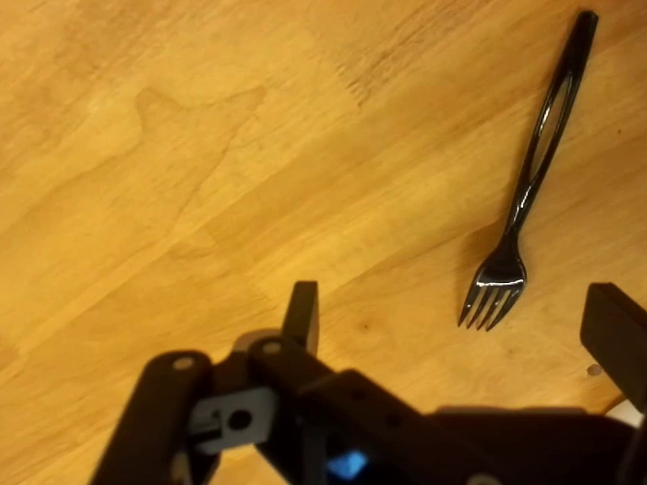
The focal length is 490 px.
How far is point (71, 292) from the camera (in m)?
0.298
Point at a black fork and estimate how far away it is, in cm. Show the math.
Position in the image: (499, 280)
Opposite edges: (481, 328), (590, 51)
Span in pixels = sqrt((590 - 481)^2 + (328 - 51)^2) = 298 px
Real span ≈ 16.0 cm
Depth = focal length * real span / span in pixels = 490 * 16.0 / 298 = 26.3 cm
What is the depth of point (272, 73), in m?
0.240
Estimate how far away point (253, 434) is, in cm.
11.6
